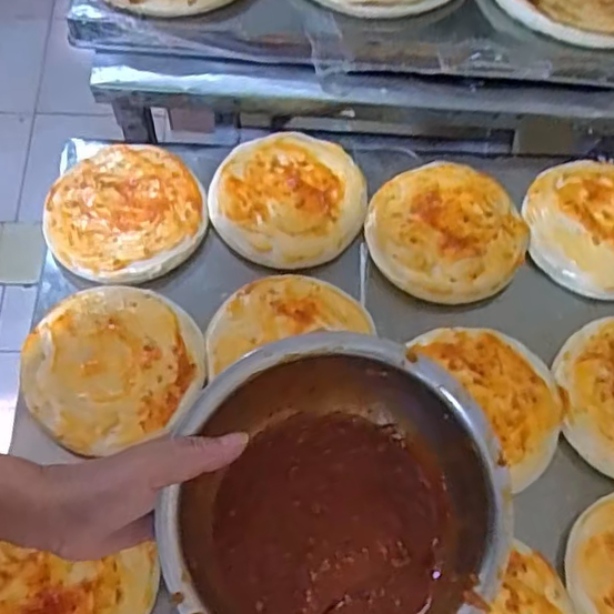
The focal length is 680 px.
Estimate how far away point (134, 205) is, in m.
0.633
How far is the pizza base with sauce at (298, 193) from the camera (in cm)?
65.3
